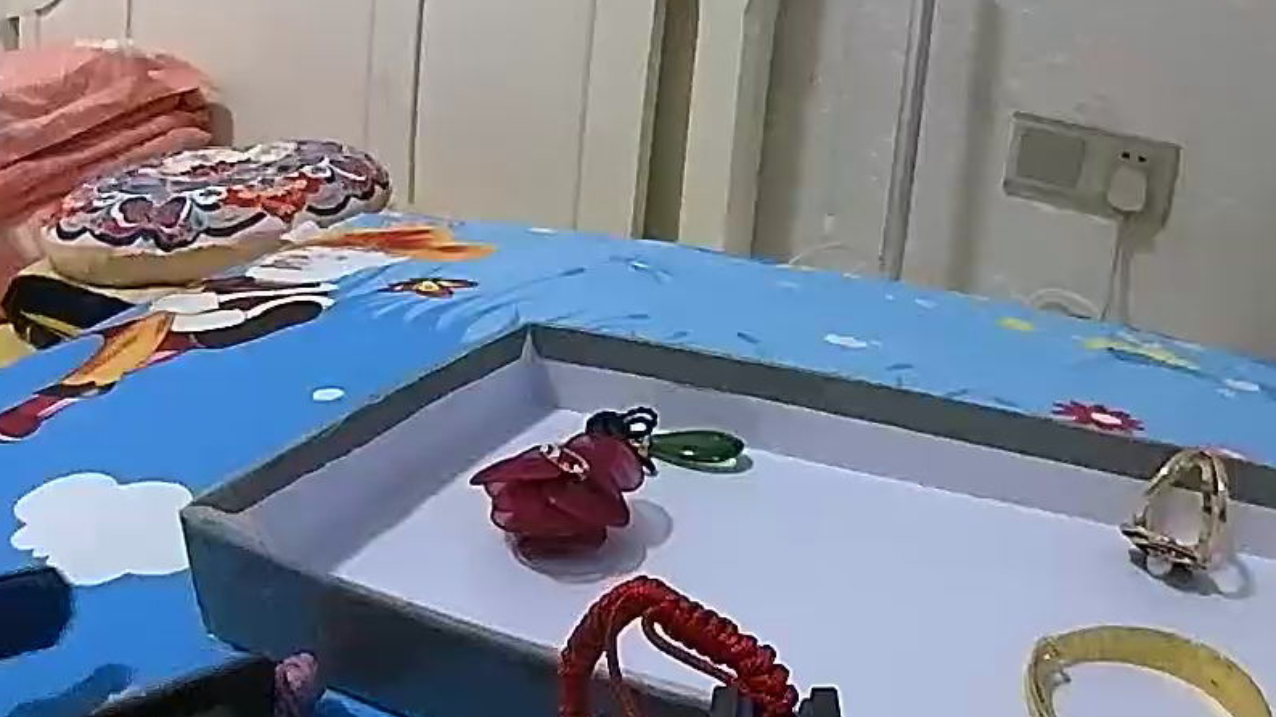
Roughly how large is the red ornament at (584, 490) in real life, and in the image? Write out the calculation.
Actual span: about 4.4 cm
Endpoints: (494, 520), (645, 470)
Apparent span = sqrt((645 - 494)^2 + (520 - 470)^2) = 159 px
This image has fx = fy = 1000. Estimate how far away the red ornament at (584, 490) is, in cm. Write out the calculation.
Distance from the camera = focal length * actual span / apparent span = 1000 * 4.4 / 159 = 27.7 cm
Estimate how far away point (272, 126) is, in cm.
118.7
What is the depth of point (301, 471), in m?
0.239
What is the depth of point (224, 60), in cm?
117.0
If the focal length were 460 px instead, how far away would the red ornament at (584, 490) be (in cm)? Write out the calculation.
Distance from the camera = focal length * actual span / apparent span = 460 * 4.4 / 159 = 12.7 cm
